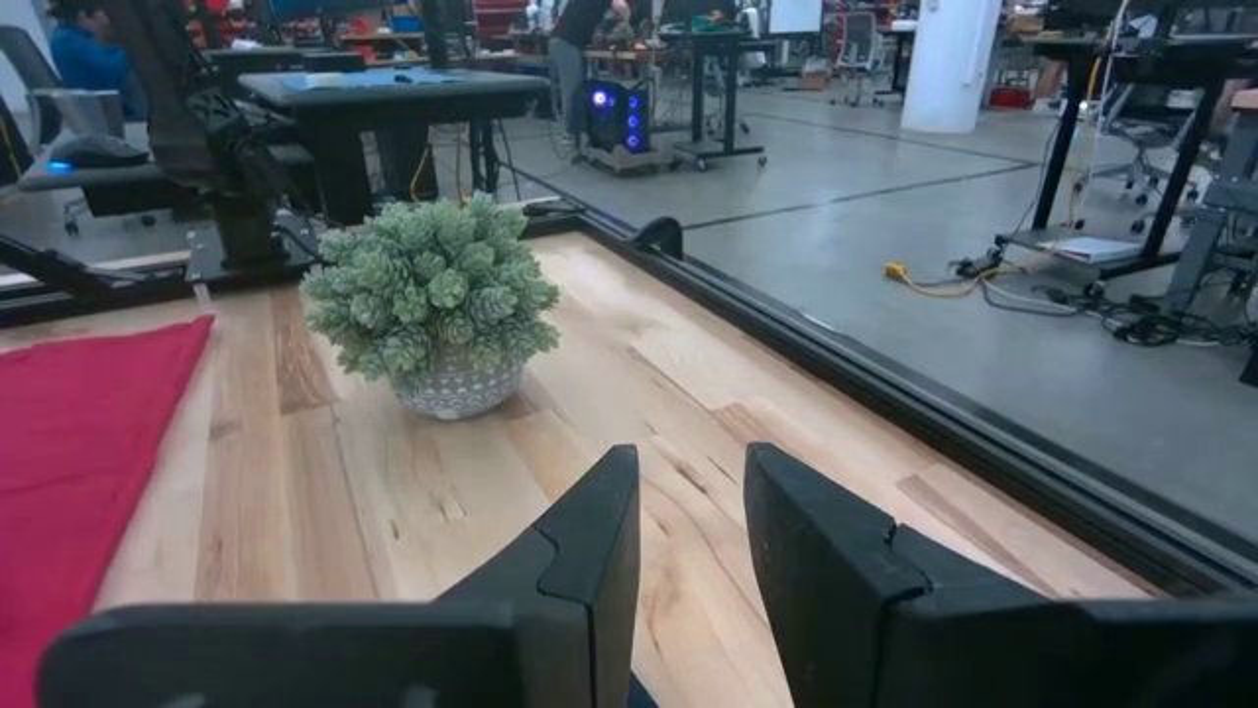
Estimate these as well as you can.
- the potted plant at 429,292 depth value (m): 0.353
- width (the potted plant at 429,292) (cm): 12.9
